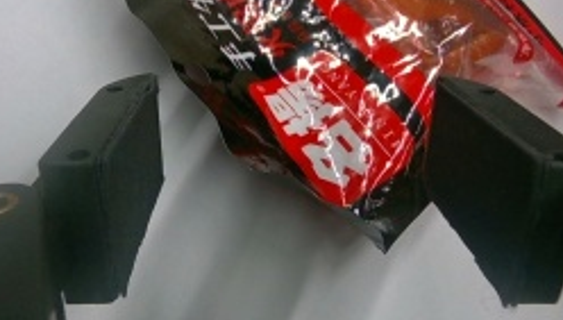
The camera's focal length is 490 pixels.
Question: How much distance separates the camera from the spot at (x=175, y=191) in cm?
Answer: 12.5

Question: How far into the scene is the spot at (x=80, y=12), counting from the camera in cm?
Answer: 14.0

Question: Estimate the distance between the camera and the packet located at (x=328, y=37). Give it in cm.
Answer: 14.3

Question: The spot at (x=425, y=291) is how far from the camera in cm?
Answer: 13.7

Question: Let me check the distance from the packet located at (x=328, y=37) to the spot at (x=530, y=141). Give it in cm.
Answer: 7.5

